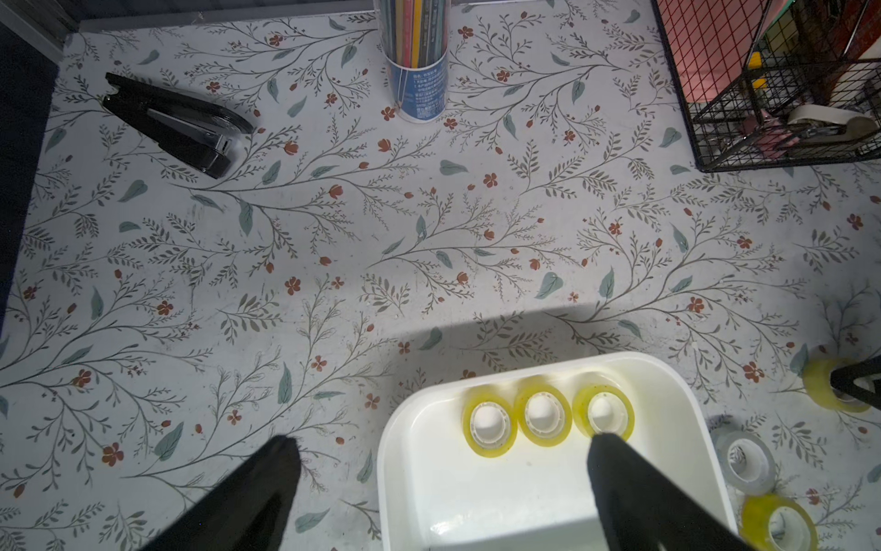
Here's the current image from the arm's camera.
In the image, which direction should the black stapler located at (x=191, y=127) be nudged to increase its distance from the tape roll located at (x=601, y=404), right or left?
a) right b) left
b) left
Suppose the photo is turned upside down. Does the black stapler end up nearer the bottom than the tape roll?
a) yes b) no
a) yes
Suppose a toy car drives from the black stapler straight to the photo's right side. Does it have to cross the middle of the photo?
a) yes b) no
a) yes
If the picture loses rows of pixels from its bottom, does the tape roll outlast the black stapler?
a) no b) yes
a) no
